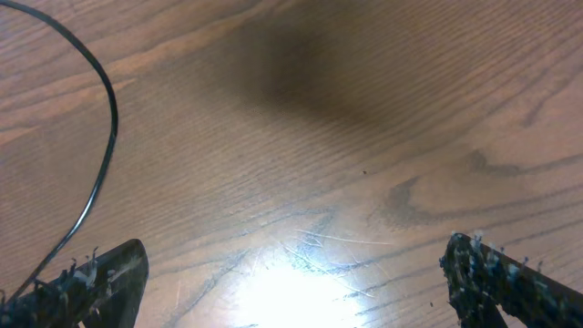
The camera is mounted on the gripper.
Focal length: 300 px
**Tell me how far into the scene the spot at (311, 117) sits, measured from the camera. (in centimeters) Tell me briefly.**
Measured from the camera, the spot at (311, 117) is 25.6 centimetres away.

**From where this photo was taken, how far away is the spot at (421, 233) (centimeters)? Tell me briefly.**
The spot at (421, 233) sits 24.7 centimetres from the camera.

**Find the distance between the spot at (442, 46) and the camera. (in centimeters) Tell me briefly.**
From where the picture was taken, the spot at (442, 46) is about 25.0 centimetres away.

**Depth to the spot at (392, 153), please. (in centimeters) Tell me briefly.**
In camera coordinates, the spot at (392, 153) has a depth of 25.0 centimetres.

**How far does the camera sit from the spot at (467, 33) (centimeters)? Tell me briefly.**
The z-distance from the camera to the spot at (467, 33) is 24.9 centimetres.

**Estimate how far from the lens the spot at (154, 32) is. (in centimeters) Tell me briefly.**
In this image, the depth of the spot at (154, 32) is roughly 26.6 centimetres.

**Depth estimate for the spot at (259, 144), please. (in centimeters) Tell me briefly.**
Looking through the camera, the spot at (259, 144) is about 25.7 centimetres away.

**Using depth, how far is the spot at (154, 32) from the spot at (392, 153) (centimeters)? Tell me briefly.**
The spot at (154, 32) and the spot at (392, 153) are 23.7 centimetres apart.

